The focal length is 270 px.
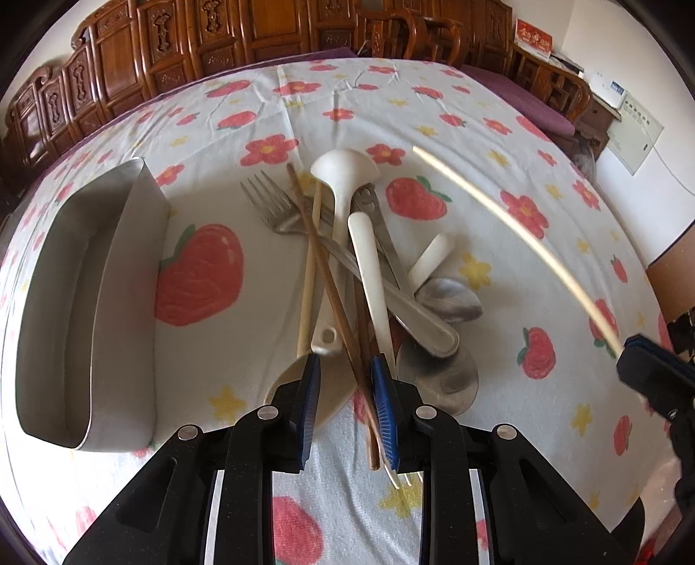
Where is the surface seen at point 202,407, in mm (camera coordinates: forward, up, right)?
(122, -61, -80)

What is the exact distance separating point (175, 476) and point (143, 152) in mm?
378

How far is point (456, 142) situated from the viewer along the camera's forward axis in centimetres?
23.7

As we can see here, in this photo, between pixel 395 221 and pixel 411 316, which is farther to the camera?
pixel 395 221

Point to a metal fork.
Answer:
(269,200)

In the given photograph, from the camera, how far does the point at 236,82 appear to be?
1.081ft

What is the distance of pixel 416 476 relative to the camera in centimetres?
11.1

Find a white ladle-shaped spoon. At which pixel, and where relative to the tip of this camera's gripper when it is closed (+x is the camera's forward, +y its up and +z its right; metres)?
(342, 173), offset (0.039, 0.118, -0.003)

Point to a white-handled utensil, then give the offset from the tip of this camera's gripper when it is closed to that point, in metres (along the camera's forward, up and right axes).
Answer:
[369,270], offset (0.010, 0.048, 0.012)

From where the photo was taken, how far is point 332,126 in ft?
0.784

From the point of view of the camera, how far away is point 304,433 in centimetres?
7.8

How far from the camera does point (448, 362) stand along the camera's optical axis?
0.132 meters

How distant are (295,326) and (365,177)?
114mm

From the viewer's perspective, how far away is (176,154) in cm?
22.6

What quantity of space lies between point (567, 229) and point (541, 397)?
174mm

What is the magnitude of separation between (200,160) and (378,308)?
9.21 inches

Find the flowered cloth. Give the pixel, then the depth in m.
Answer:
(499, 130), 0.268 m

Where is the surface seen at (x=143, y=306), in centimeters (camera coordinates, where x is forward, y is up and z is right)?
(13.2, -0.7, -12.8)

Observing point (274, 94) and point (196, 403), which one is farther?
point (274, 94)

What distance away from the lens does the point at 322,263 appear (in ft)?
0.509

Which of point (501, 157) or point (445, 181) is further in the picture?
point (501, 157)

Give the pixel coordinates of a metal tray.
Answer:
(87, 304)

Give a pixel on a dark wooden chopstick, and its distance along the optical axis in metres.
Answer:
(329, 278), 0.150 metres
